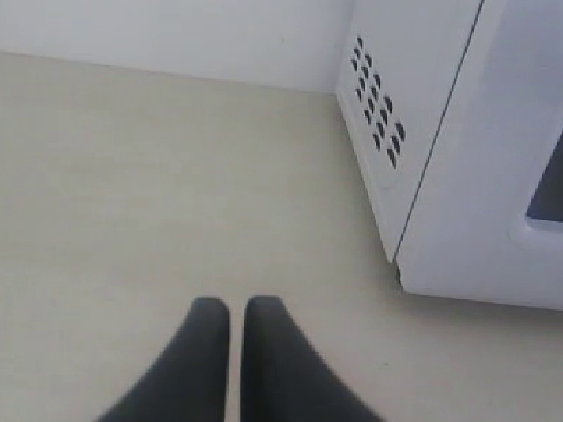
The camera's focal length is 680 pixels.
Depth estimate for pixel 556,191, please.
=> 37.2 centimeters.
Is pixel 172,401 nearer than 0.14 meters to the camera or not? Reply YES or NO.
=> YES.
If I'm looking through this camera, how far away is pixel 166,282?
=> 40.7 centimeters.
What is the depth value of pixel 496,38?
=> 32.1 centimeters.
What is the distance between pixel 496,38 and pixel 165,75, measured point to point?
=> 39.4 centimeters.
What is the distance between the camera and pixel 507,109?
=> 34.1 centimeters.
